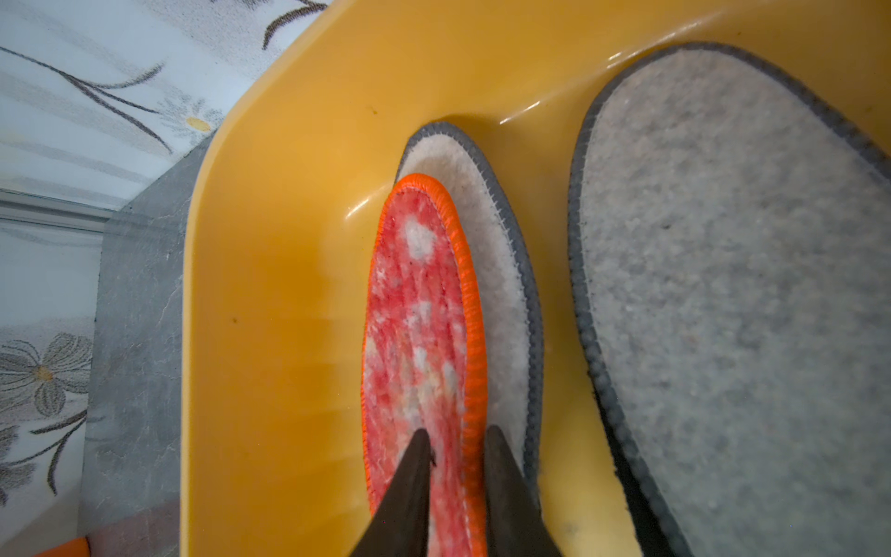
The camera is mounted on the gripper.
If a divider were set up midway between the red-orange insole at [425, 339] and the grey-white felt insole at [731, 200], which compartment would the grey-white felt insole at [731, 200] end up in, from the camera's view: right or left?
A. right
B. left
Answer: A. right
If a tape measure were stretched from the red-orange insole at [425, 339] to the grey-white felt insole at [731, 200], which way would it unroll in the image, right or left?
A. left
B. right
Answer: B. right
